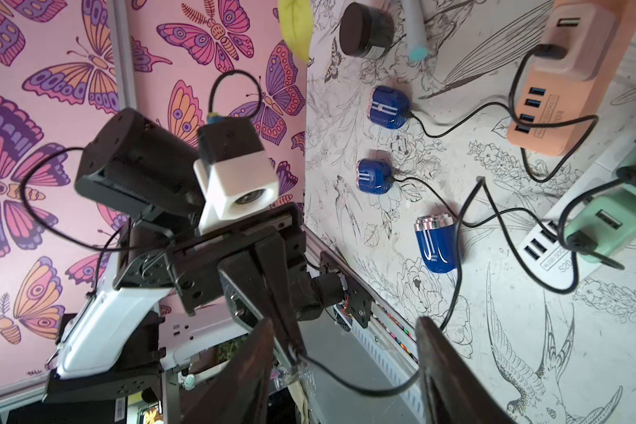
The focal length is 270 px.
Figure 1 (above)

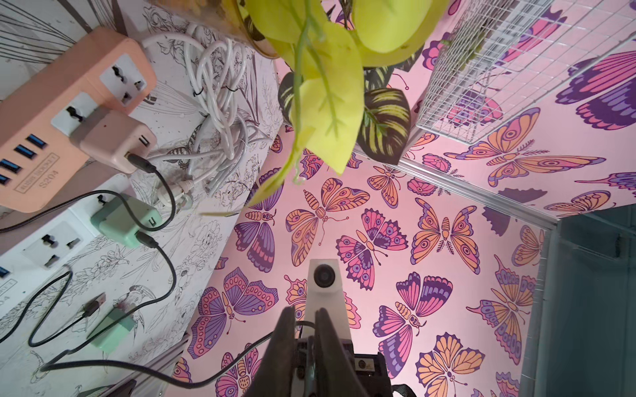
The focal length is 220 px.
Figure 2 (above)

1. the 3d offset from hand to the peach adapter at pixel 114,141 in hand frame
15.9 cm left; 4.2 cm up; 12.0 cm forward
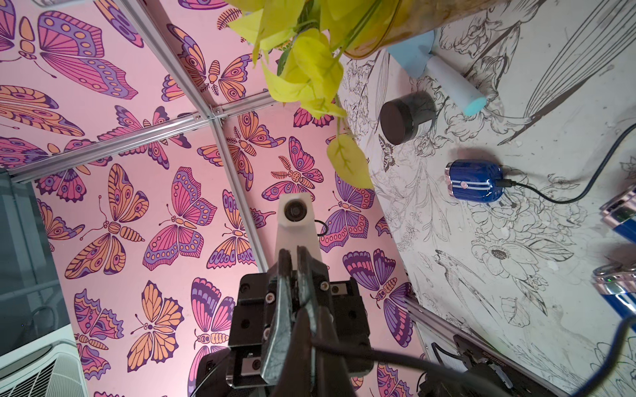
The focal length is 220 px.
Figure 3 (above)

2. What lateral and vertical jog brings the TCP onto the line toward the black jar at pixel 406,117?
14.3 cm right; 3.4 cm up
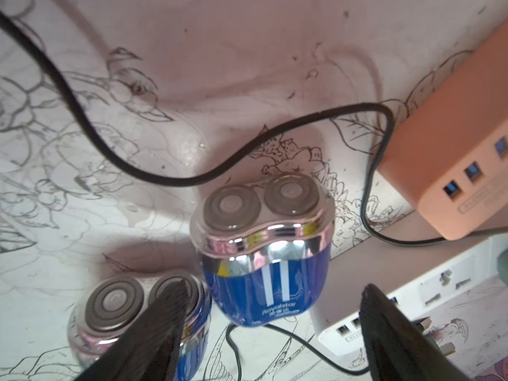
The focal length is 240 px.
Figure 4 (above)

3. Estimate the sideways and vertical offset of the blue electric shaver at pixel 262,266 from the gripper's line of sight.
0.5 cm left; 1.3 cm up
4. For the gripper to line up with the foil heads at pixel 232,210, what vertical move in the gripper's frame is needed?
3.2 cm up
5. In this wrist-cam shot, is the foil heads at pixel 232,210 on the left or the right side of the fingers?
left
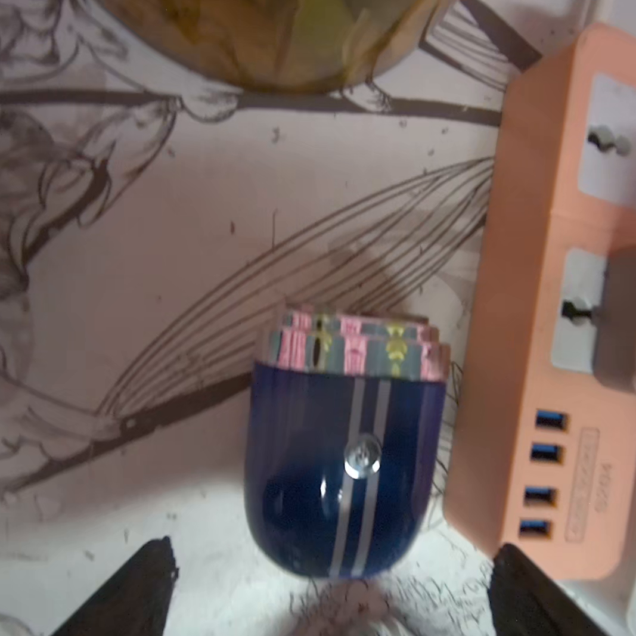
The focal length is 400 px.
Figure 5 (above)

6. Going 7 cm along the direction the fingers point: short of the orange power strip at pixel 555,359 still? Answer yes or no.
no
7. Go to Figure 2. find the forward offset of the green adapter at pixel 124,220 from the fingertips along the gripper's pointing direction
roughly 13.1 cm
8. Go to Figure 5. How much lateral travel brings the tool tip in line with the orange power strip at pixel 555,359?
6.7 cm right
